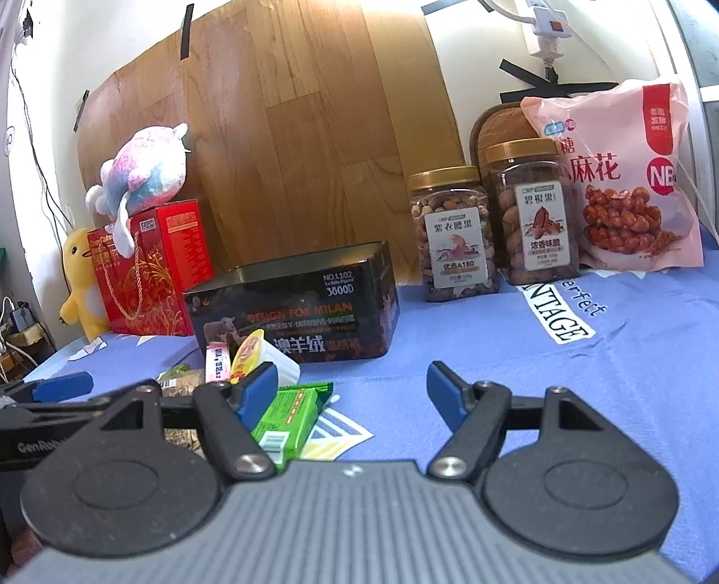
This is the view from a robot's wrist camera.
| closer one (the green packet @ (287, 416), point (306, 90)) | The green packet @ (287, 416) |
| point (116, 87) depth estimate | 469 mm |
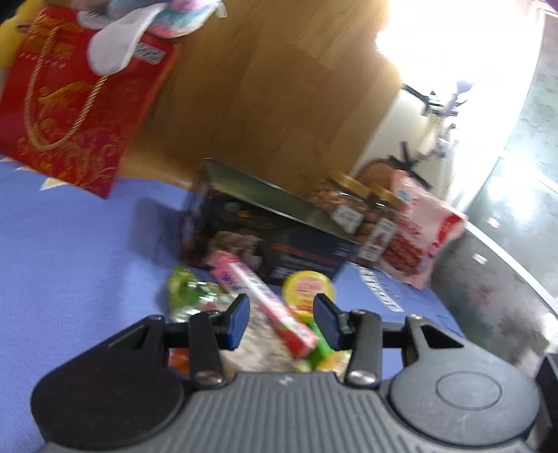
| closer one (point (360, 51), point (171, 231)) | Point (171, 231) |
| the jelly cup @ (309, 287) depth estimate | 245 mm |
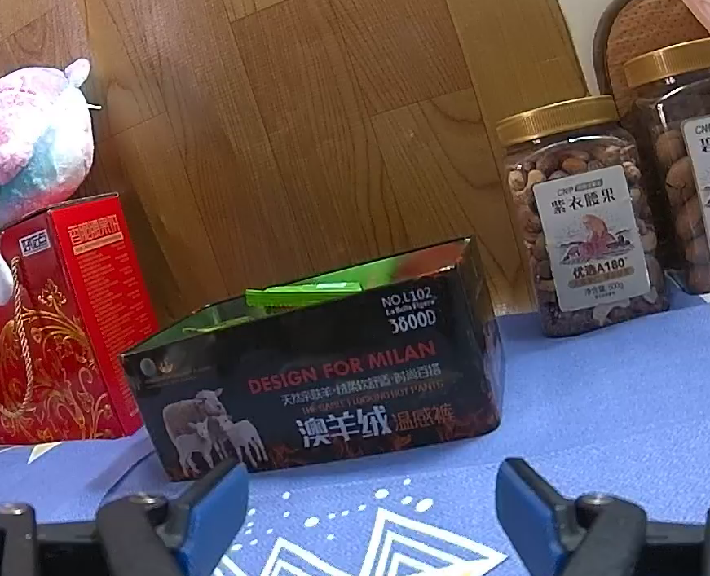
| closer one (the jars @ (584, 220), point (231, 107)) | The jars @ (584, 220) |
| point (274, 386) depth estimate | 307 mm |
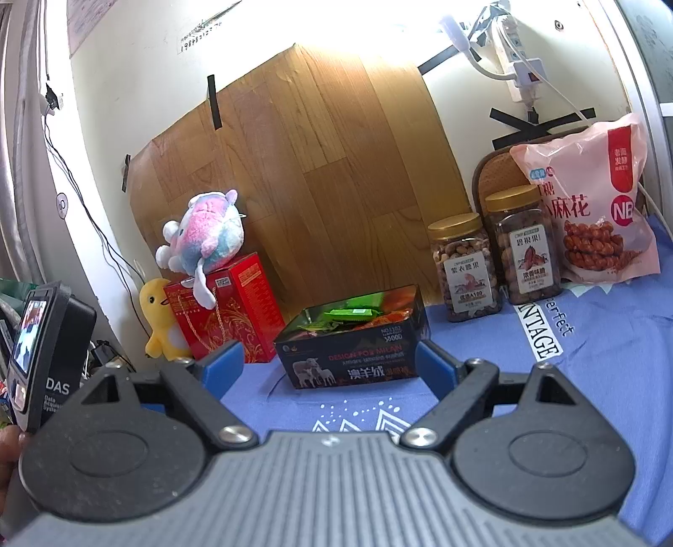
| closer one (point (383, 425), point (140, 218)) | Point (383, 425) |
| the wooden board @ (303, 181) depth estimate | 559 mm |
